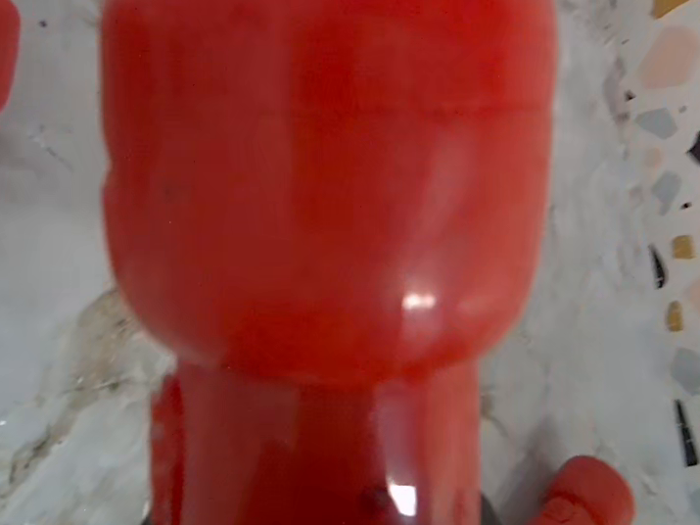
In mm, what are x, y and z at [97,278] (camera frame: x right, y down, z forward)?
(-96, 5, 247)

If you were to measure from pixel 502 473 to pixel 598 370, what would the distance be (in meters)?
0.144

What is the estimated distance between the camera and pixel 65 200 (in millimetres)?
239

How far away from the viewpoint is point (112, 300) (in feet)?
0.820

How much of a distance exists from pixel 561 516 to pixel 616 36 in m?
0.482

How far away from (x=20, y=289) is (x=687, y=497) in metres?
0.573

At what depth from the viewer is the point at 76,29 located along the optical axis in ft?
0.806

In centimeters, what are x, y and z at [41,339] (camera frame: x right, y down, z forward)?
(-10.9, 2.4, 23.1)

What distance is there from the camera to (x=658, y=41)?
65.6 cm

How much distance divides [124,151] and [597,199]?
54.4cm

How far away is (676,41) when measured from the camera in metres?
0.646

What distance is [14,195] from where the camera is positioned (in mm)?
226

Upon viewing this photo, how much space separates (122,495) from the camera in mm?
249

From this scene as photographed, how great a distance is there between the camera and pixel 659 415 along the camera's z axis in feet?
1.919

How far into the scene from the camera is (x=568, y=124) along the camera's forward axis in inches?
20.95

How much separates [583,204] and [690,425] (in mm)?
249

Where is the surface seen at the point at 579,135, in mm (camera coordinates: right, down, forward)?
(186, -100, 543)
